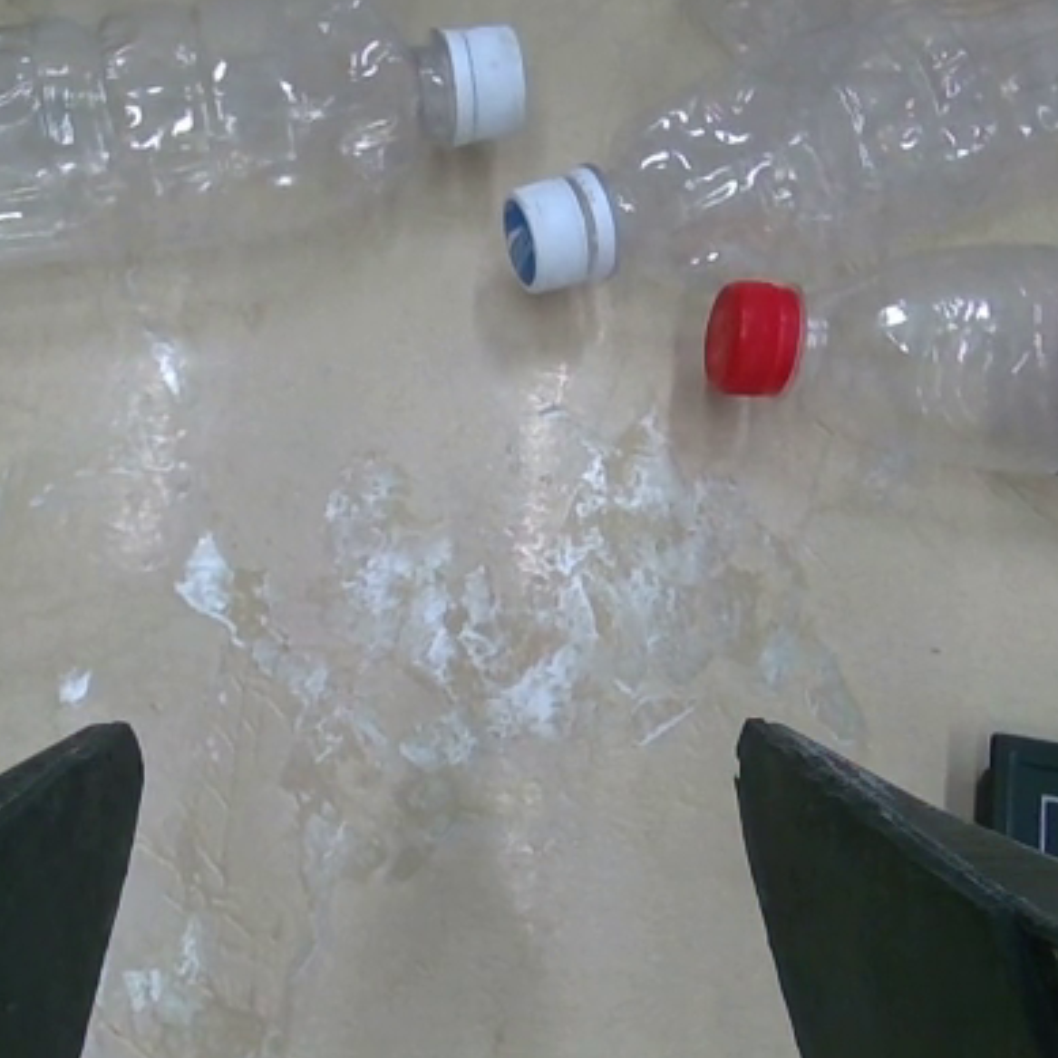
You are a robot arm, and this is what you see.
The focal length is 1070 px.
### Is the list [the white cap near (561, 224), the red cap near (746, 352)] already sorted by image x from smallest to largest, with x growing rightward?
yes

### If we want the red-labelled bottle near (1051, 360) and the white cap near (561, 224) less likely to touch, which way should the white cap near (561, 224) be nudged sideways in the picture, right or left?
left

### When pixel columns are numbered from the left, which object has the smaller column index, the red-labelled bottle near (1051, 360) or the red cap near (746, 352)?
the red cap

